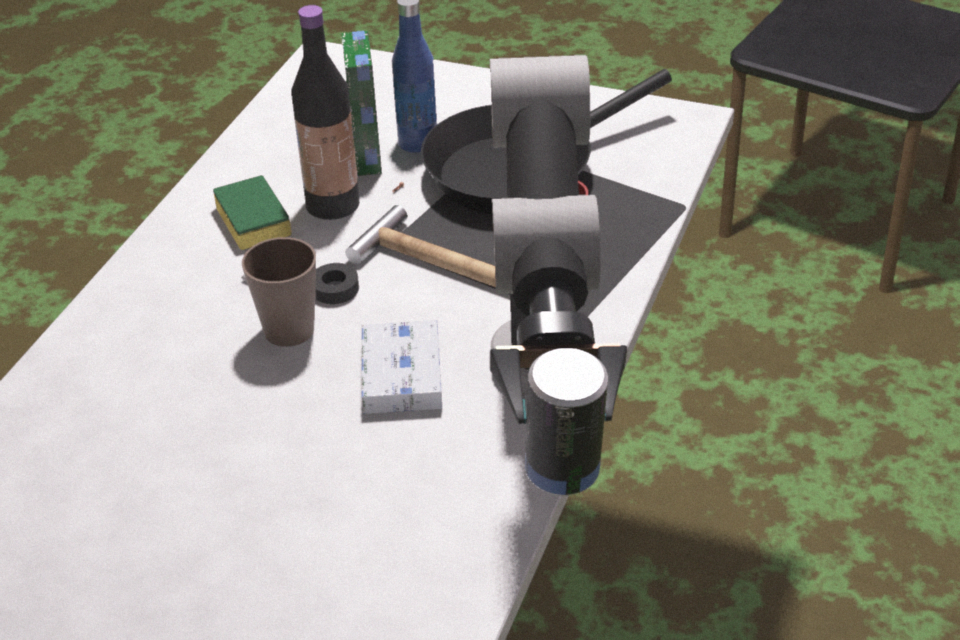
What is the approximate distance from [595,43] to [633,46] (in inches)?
4.06

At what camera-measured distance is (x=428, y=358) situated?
1.815 meters

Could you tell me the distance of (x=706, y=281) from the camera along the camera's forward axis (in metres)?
3.279

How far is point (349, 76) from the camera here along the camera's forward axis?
2058 millimetres

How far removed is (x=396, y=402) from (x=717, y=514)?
1148mm

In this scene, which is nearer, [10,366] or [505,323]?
[505,323]

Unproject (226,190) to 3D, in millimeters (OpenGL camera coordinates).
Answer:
(-351, 179, -2089)

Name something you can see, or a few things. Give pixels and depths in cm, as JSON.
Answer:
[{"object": "bottle", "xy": [413, 80], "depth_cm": 212.7}]

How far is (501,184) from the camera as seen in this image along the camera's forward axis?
6.986 feet

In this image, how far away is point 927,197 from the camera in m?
3.490

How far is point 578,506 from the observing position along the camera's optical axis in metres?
2.785

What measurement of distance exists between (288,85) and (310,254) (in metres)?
0.589

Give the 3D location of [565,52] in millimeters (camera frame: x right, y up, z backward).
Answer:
(229, 718, -4047)

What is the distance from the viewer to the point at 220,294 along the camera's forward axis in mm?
1966

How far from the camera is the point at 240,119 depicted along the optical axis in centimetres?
229.0

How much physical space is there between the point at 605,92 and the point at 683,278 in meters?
1.038

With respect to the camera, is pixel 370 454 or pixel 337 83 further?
pixel 337 83

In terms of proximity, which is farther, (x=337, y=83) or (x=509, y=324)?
(x=337, y=83)
